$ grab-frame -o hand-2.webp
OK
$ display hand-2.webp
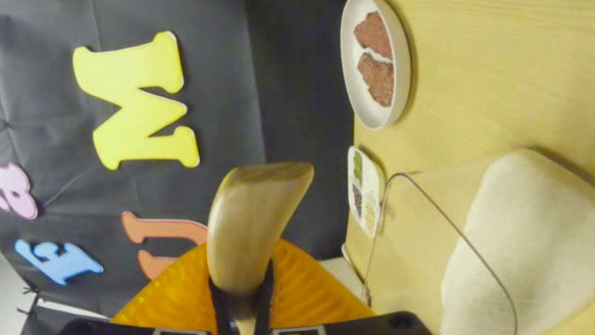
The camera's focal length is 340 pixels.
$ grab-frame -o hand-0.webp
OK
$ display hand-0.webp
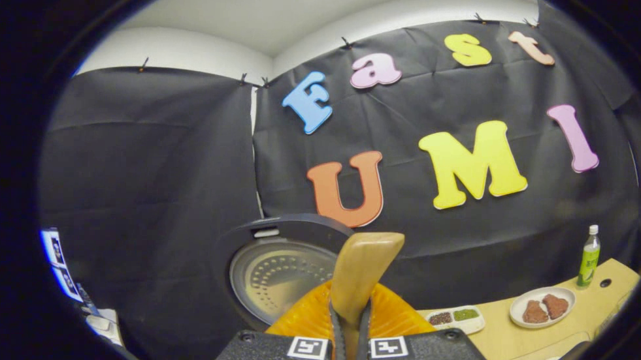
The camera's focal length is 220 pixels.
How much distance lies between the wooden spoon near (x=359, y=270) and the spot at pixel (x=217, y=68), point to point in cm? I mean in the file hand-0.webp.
216.7

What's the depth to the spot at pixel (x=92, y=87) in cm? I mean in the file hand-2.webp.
67.3

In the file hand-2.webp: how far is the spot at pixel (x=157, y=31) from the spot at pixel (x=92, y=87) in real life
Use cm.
24.1

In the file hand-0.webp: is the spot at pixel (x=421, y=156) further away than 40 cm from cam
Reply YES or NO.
YES

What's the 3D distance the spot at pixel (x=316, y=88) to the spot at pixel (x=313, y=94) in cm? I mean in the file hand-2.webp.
1.7

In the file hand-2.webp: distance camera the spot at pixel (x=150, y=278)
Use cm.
96.3

